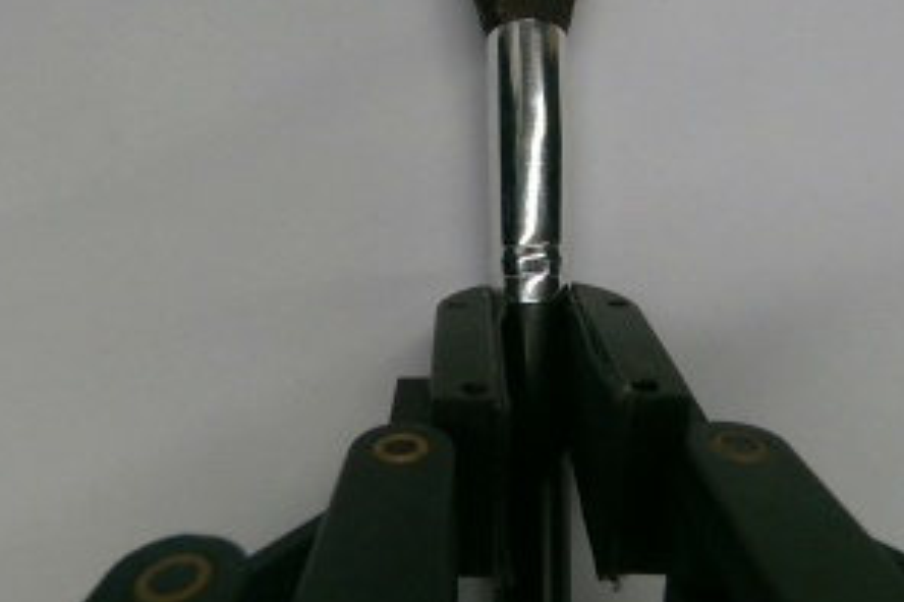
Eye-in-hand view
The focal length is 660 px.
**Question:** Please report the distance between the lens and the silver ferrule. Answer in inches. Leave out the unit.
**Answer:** 4

